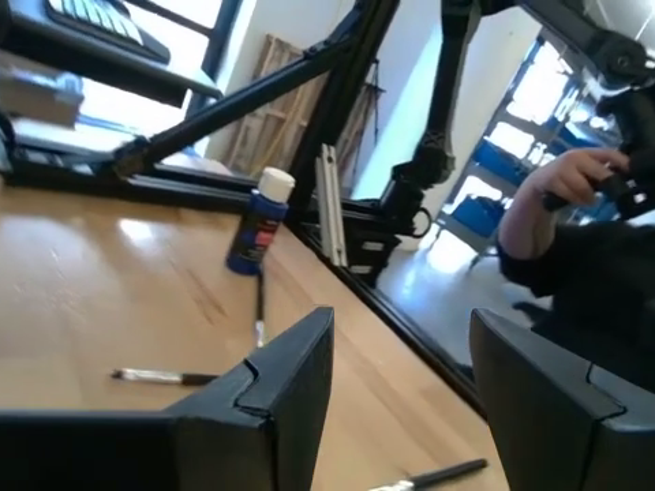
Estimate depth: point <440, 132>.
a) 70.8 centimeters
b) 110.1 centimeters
a)
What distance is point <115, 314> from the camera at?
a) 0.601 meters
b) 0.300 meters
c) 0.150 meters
b)
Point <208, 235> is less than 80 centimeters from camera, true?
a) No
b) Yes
b)
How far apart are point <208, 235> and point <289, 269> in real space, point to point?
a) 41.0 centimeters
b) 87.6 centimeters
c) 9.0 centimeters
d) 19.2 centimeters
c)
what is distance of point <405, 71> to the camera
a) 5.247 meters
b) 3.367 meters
b)
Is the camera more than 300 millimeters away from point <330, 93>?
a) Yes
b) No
a)
